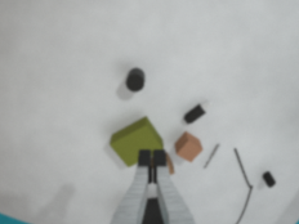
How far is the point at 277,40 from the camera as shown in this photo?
12.48 inches

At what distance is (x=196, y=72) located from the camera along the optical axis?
343 mm

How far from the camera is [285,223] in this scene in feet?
1.734

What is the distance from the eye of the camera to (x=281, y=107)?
1.209 ft

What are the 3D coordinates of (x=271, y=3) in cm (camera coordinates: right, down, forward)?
(18.6, -16.7, 29.2)

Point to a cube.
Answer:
[188, 147]

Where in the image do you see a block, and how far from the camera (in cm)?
(136, 141), 35.8 cm

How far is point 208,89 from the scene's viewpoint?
13.96 inches

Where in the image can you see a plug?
(197, 112)

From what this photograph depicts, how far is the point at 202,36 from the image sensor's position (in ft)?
1.045

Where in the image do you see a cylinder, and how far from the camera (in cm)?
(136, 80), 31.3 cm

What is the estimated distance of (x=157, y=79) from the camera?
0.348 meters

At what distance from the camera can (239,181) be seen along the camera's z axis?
0.444 m

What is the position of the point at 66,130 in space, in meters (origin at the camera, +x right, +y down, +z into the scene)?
(-0.146, 0.033, 0.387)
